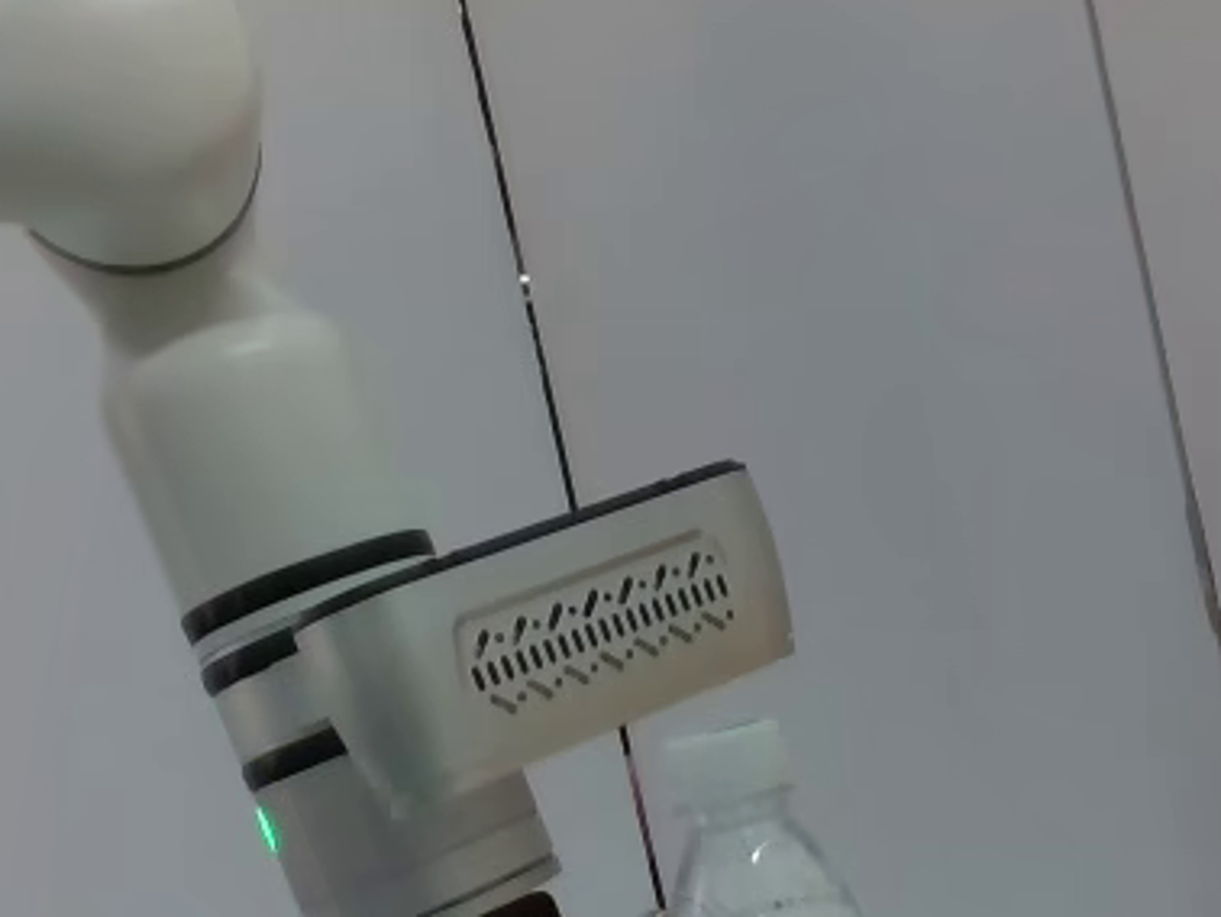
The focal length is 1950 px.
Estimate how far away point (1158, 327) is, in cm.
69.2
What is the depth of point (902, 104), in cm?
77.1
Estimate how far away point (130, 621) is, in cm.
88.8
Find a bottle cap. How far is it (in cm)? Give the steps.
Location: (725, 763)
Endpoints: (670, 777), (787, 754)
Apparent size = sqrt((787 - 670)^2 + (777 - 754)^2) = 119 px
True size ≈ 3.1 cm
Depth = focal length * true size / apparent size = 1950 * 3.1 / 119 = 50.8 cm
